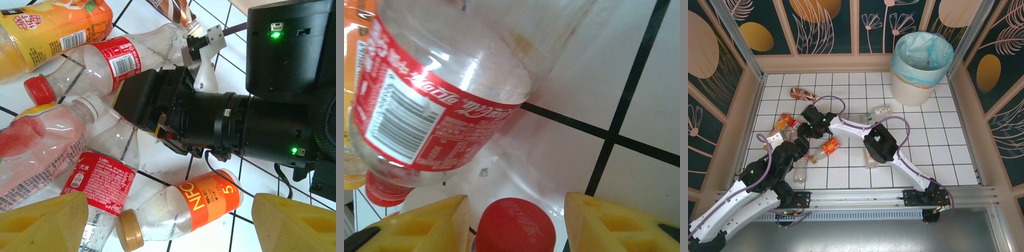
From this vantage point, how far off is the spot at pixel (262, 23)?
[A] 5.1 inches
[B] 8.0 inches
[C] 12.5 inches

[A]

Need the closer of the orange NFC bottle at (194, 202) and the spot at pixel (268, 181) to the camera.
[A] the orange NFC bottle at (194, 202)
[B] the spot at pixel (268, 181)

[A]

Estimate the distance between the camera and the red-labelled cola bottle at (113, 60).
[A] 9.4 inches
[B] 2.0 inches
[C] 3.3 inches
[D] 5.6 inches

[A]

